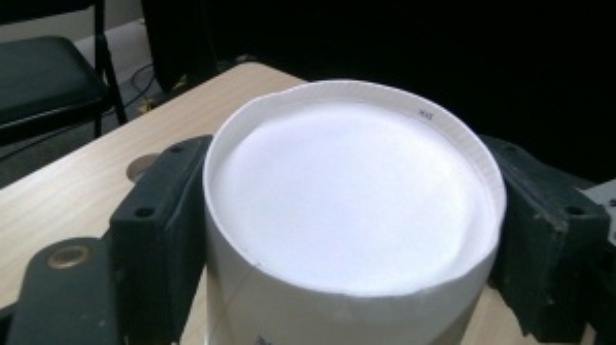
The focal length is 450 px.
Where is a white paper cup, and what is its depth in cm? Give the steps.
Location: (354, 193)
Edge pixels: (209, 233), (499, 233)
Size in the image = 499 − 209 = 290 px
True size ≈ 4.9 cm
Distance = focal length × true size / size in the image = 450 × 4.9 / 290 = 7.6 cm
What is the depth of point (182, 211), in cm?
7.7
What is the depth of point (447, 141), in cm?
9.1
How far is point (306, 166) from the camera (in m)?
0.087
